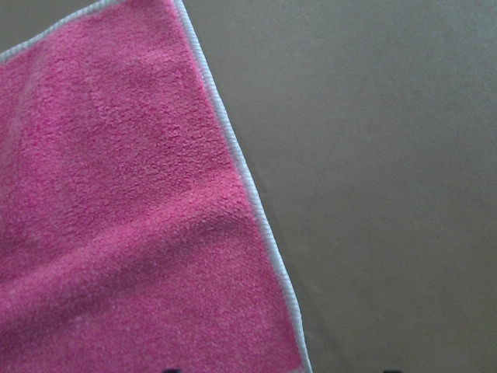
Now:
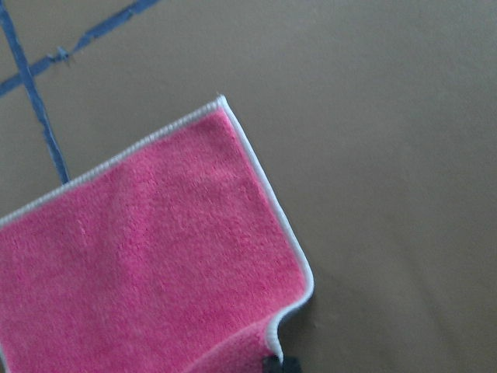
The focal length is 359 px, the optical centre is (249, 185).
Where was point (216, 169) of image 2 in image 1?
[149, 51]
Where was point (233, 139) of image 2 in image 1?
[173, 17]
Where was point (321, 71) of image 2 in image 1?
out of view
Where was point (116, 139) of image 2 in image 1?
[35, 18]
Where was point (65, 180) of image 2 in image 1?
out of view
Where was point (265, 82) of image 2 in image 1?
out of view
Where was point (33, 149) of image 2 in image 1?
out of view
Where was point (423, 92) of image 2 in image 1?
out of view
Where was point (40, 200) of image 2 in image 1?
out of view
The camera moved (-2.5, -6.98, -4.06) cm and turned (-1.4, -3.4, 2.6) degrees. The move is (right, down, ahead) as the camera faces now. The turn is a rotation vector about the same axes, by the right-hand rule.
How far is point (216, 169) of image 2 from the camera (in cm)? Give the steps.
In image 1: (149, 51)
Lens distortion: small
Without the rotation = (149, 51) rotated by (1.4, 3.4, -2.6) degrees = (165, 47)
Disparity in y = 47 - 169 = -122 px
Pixels from centre = 47 - 185 = -138 px
Depth = (focal length * move down - pixels from centre * move ahead) / disparity = (359 * (-6.98) - (-138) * (-4.06)) / (-122) = (-2505.82 - 560.28) / (-122) = -3066.1 / (-122) = 25.1 cm
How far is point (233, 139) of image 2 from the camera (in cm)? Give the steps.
In image 1: (173, 17)
Lens distortion: small
Without the rotation = (173, 17) rotated by (1.4, 3.4, -2.6) degrees = (187, 11)
Disparity in y = 11 - 139 = -128 px
Pixels from centre = 11 - 185 = -174 px
Depth = (focal length * move down - pixels from centre * move ahead) / disparity = (359 * (-6.98) - (-174) * (-4.06)) / (-128) = (-2505.82 - 706.44) / (-128) = -3212.26 / (-128) = 25.1 cm
